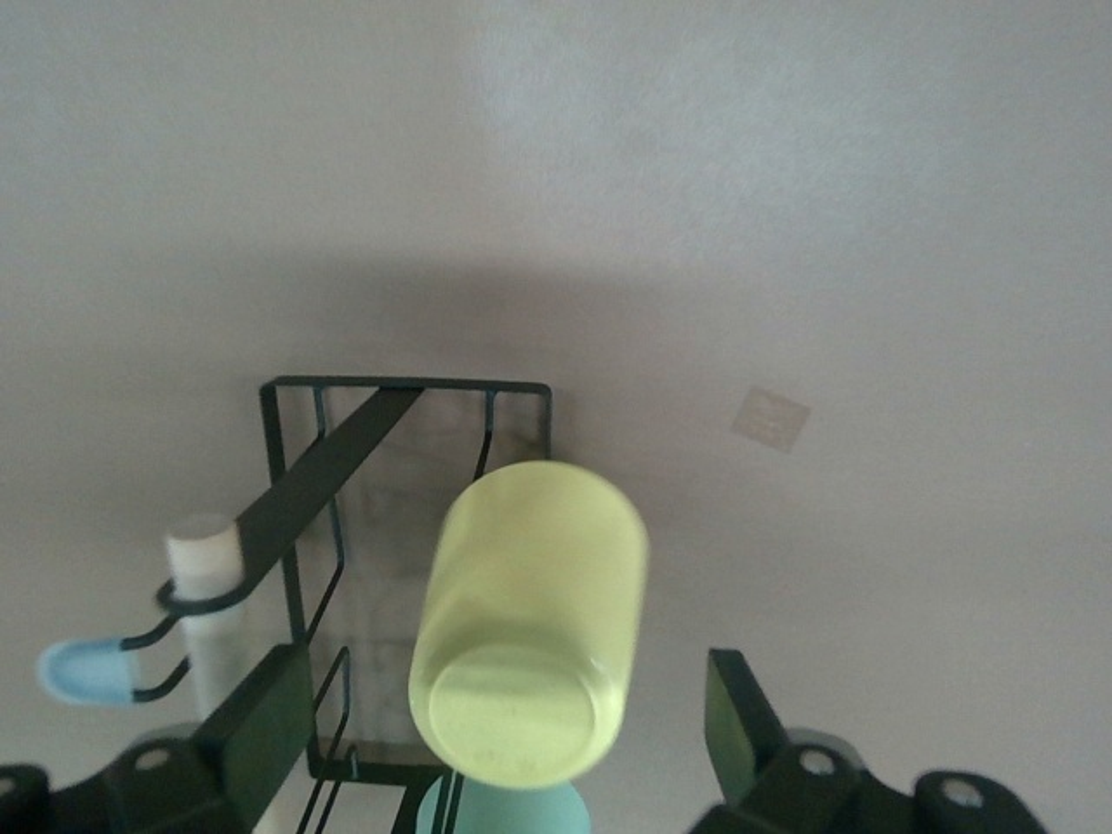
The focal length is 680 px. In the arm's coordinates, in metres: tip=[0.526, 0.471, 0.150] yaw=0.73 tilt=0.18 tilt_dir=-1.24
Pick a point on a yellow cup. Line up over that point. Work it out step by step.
Yellow cup: at (525, 631)
Where the gripper would land: (522, 633)
Offset right in the picture ≈ 0.000 m
Offset up in the picture ≈ 0.000 m
Picture right, in the arm's axes = (cos(yaw), sin(yaw)) = (cos(0.73), sin(0.73)) = (0.745, 0.667)
Picture up, in the arm's axes = (-sin(yaw), cos(yaw)) = (-0.667, 0.745)
Move = offset right × picture right + offset up × picture up = 0.000 × (0.745, 0.667) + 0.000 × (-0.667, 0.745) = (0.000, 0.000) m
Goal = tip + move = (0.526, 0.471) + (0.000, 0.000) = (0.526, 0.471) m
Distance to move = √(0.000² + 0.000²) = 0.000 m
Lined up to begin with (within 0.02 m)? 0.000 < 0.02, so yes
